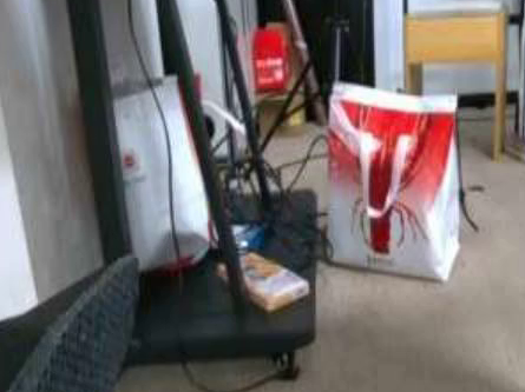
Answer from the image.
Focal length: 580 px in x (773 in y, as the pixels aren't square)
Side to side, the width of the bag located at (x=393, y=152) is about 29.0 centimeters.
